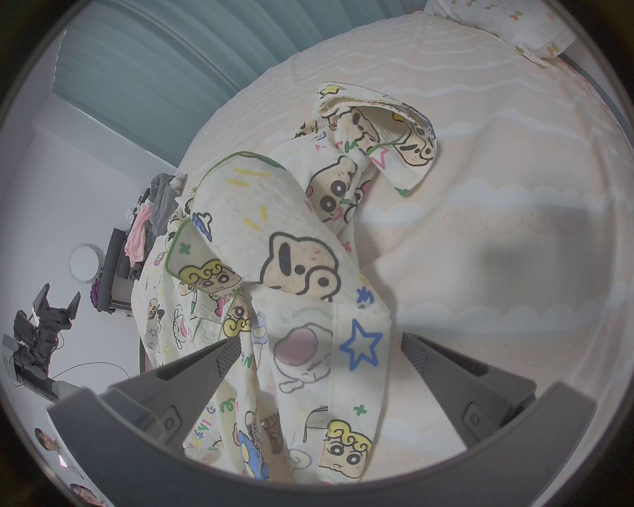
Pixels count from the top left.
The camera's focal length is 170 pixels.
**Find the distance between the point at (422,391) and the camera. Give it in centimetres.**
7.0

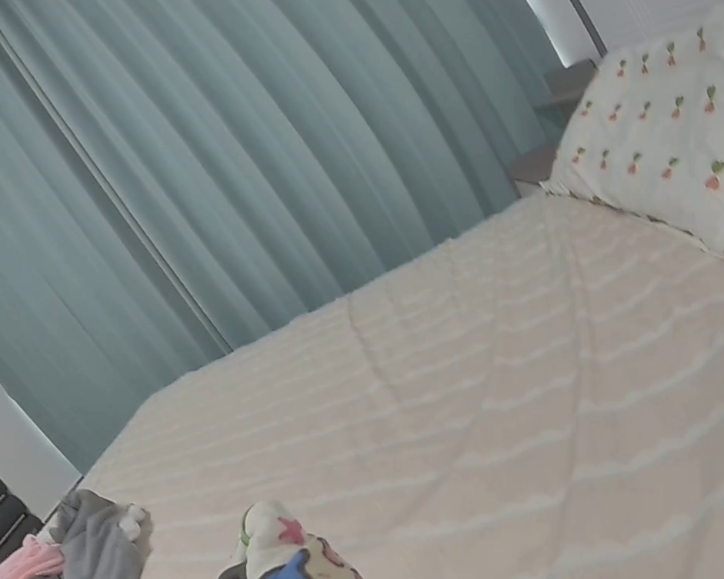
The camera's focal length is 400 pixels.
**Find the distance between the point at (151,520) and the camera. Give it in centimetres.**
59.6

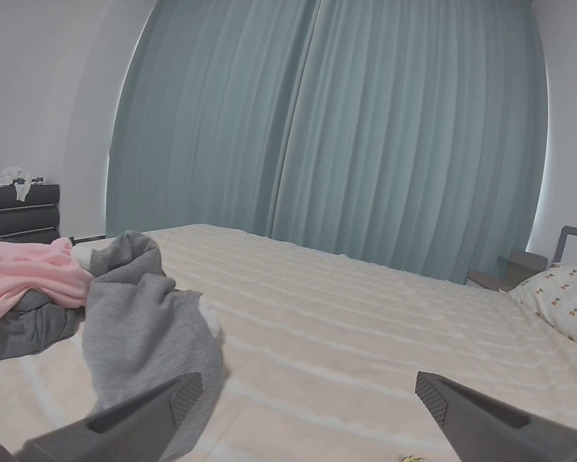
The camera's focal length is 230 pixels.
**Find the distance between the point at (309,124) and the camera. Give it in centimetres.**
133.3

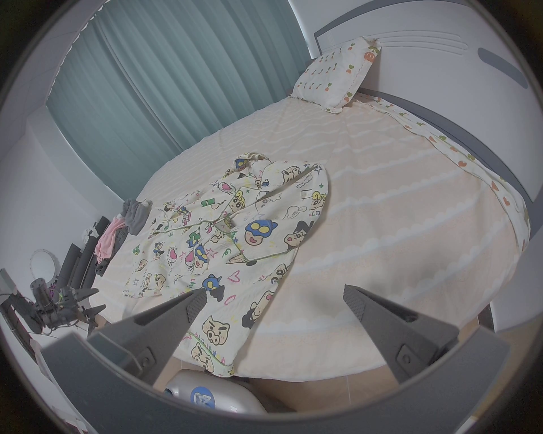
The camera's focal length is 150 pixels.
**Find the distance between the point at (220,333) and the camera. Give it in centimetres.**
17.0

